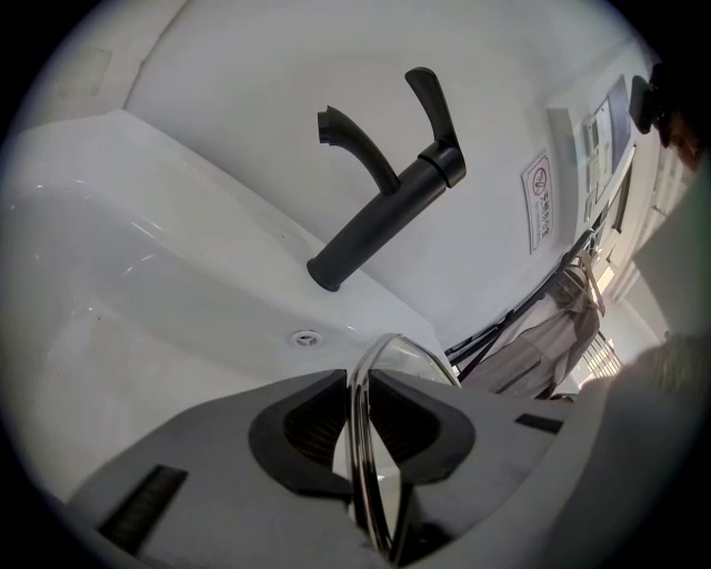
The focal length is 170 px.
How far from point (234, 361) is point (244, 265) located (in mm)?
105

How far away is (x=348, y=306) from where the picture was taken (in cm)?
19.0

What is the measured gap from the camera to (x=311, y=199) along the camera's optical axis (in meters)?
0.20

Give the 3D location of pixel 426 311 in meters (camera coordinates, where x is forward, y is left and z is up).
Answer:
(0.381, -0.169, -0.060)

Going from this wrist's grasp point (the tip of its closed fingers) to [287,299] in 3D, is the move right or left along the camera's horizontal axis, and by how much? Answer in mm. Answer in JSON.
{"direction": "left", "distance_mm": 65}

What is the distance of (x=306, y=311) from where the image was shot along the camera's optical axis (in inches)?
5.59

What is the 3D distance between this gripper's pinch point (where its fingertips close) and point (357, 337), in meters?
0.07

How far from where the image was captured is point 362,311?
207 mm

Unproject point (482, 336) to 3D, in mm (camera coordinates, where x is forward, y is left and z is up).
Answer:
(487, -441, -173)

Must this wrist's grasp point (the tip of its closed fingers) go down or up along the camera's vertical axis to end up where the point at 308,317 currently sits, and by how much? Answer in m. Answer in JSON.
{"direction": "up", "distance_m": 0.026}

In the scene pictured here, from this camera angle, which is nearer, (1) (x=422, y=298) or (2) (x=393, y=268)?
(2) (x=393, y=268)

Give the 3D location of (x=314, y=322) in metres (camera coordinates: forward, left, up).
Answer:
(0.147, 0.037, -0.033)

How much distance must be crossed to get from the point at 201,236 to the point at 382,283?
269 mm

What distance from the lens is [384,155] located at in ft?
0.61

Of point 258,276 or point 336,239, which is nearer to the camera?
point 258,276

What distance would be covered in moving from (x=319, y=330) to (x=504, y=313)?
650mm

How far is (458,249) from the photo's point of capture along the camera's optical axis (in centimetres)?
29.9

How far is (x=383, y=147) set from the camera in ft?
0.59

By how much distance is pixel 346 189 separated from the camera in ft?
0.67

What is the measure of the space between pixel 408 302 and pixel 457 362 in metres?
0.41

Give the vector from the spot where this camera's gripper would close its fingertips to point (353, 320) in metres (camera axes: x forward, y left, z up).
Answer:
(0.073, 0.010, 0.016)

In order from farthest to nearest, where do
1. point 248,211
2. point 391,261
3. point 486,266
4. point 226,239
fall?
1. point 486,266
2. point 391,261
3. point 248,211
4. point 226,239

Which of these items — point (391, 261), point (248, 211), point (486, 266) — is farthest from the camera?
point (486, 266)

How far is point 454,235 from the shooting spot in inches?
10.97

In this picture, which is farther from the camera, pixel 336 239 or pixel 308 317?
pixel 336 239

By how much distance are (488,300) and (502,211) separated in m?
0.26

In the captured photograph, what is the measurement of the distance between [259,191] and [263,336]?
177 mm
